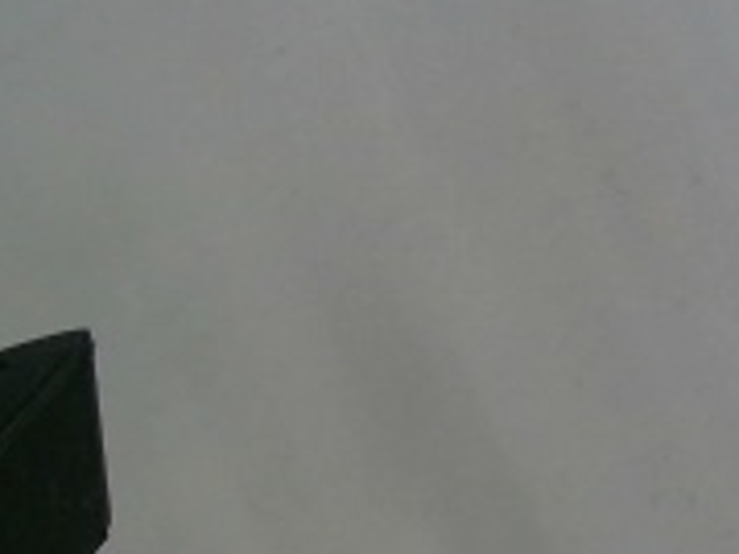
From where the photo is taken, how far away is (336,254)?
244mm

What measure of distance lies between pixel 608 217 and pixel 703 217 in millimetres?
26

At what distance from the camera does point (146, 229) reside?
0.25m

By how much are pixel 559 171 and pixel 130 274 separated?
0.12m

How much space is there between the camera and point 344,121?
0.25 metres

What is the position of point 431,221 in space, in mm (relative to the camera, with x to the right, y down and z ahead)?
(17, -15, 244)

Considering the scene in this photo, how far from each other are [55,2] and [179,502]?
14.4 centimetres

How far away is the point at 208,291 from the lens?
0.801 ft

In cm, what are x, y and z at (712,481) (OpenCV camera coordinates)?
(9.0, 5.4, 23.0)

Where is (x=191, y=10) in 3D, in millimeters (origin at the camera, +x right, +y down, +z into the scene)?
(-50, -74, 257)

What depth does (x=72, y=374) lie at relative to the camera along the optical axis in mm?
86

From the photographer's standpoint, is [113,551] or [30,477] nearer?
[30,477]

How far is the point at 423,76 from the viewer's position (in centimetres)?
25.1

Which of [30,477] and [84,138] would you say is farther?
[84,138]

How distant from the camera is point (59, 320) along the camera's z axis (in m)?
0.24

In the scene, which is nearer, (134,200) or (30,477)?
(30,477)

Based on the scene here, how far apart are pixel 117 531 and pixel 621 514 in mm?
132

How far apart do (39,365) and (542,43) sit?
7.79 inches

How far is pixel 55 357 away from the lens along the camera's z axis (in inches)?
3.40

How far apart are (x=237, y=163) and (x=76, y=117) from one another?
4.7 cm

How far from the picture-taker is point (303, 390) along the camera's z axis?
0.784 ft
